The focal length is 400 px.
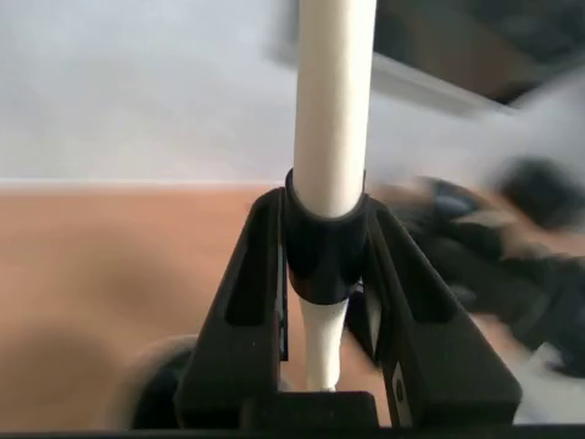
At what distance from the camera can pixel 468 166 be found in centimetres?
130.0

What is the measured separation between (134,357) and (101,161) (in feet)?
1.066

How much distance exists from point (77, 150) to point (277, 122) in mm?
369

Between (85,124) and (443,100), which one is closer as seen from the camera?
(85,124)

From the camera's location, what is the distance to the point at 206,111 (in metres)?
0.681

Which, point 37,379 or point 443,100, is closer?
point 37,379

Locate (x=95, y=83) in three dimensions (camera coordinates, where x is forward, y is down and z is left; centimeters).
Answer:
(54.4, -19.0, 27.5)

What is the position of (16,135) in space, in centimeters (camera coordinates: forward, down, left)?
(53.6, -11.6, 38.2)

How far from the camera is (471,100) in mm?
978

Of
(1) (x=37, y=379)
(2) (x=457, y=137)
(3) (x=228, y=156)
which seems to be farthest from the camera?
(2) (x=457, y=137)

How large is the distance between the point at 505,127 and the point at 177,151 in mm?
963

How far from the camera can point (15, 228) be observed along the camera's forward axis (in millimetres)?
548

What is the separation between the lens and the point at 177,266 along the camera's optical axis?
65.4cm

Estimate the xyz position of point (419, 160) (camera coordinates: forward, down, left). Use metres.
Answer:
(1.162, -0.176, -0.377)

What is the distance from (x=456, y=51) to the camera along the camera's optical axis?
2.762 feet

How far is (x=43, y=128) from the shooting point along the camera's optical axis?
54.9 centimetres

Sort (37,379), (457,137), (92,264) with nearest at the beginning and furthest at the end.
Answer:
1. (37,379)
2. (92,264)
3. (457,137)

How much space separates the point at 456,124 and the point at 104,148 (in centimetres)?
87.7

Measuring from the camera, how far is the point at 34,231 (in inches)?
22.15

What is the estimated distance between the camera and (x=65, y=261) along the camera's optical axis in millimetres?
550

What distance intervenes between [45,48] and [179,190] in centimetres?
34.6

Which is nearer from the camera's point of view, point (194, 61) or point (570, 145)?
point (194, 61)

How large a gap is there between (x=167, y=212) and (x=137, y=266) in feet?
0.505
